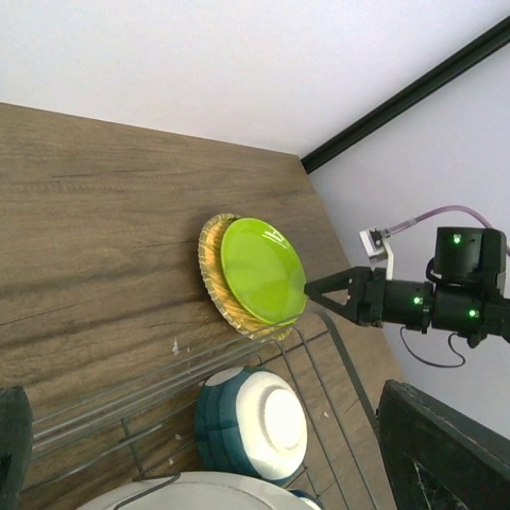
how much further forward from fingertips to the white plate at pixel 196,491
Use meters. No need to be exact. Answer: Approximately 0.12 meters.
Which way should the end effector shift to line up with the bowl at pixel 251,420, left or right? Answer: Right.
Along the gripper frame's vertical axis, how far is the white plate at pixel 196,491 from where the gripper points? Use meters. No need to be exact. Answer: Down 0.19 meters.
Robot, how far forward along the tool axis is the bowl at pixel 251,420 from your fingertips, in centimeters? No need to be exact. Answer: Approximately 19 centimeters.
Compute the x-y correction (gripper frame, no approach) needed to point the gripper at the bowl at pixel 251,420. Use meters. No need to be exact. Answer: Right 0.04 meters, then down 0.20 meters.
